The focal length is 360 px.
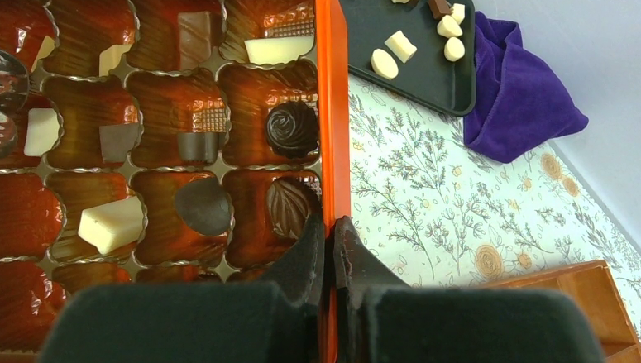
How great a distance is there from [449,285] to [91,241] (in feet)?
1.036

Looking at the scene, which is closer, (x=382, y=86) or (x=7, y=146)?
(x=7, y=146)

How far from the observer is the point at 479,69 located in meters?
0.463

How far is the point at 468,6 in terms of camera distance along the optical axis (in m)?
0.501

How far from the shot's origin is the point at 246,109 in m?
0.180

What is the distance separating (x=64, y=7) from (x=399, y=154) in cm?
30.6

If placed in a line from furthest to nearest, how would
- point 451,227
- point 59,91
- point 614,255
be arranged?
point 614,255, point 451,227, point 59,91

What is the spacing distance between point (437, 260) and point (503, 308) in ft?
1.152

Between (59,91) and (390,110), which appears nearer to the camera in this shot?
(59,91)

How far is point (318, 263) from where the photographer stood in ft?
0.310

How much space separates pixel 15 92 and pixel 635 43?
584mm

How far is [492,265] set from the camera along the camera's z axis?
1.263 feet

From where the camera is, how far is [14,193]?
0.620 feet

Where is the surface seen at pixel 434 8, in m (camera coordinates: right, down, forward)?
(0.161, -0.244, 0.495)

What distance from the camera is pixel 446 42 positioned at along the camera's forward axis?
0.491 metres

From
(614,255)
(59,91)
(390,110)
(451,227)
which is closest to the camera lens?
(59,91)

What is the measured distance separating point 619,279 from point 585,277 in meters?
0.117

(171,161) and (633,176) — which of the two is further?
(633,176)

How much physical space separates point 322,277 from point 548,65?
54.6cm

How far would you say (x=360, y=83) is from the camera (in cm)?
40.7

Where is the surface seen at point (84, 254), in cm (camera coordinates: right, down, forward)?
(-11.8, 3.7, 18.3)

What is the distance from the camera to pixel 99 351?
0.031m

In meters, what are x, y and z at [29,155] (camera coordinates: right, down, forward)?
(-0.149, -0.014, 0.187)
